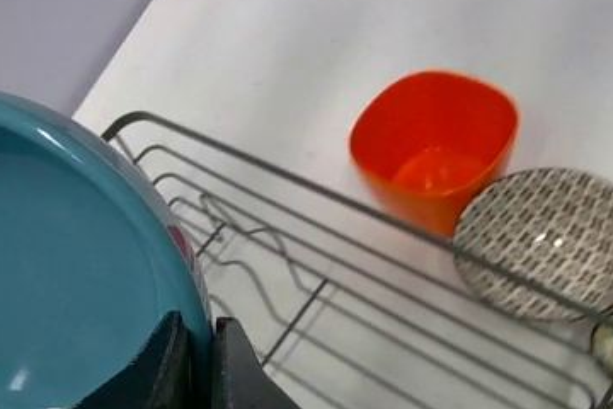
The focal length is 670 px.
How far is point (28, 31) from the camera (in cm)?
68.9
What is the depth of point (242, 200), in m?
0.600
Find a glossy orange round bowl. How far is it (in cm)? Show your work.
Pixel: (429, 144)
Endpoints: (381, 202), (482, 84)
Span in the image = sqrt((482 - 381)^2 + (202 - 84)^2) = 155 px
Actual span: about 11.7 cm
Depth = focal length * actual span / span in the image = 670 * 11.7 / 155 = 50.6 cm
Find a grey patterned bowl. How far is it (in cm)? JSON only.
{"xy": [562, 229], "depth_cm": 45.0}
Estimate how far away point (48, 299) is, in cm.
17.0
